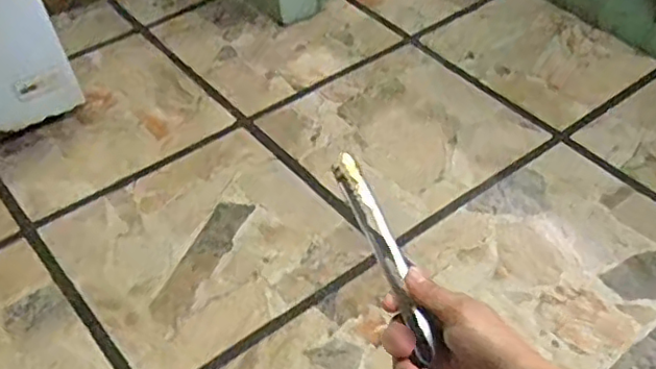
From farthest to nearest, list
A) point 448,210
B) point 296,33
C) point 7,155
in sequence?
point 296,33, point 7,155, point 448,210

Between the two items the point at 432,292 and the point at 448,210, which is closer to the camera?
the point at 432,292

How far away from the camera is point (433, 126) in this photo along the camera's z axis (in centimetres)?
209.7

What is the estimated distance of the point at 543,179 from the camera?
1837 mm

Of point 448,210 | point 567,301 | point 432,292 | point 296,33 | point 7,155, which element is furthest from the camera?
point 296,33

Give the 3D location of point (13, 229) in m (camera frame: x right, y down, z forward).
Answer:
(-0.873, 0.136, 1.897)

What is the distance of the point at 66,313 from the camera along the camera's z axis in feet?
5.677

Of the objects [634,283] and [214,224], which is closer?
[634,283]

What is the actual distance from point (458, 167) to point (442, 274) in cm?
52.7

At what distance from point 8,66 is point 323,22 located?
106.4 cm

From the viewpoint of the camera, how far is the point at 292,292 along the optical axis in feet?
5.475

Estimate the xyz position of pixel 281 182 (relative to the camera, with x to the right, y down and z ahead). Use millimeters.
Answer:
(-134, 1, 1966)

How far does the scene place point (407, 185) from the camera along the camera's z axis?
191.0 cm

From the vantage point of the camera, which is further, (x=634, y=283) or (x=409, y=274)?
(x=634, y=283)

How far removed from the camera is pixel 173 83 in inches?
92.92

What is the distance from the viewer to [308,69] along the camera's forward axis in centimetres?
238.5

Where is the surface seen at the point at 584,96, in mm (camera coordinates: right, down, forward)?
(829, -281, 2052)

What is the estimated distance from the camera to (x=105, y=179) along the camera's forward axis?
6.819 feet

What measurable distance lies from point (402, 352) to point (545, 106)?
1.837 meters

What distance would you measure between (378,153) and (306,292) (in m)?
0.604

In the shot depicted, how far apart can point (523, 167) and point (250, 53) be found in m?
1.145

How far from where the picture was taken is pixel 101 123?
2.262 m

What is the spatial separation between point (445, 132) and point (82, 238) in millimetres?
1133
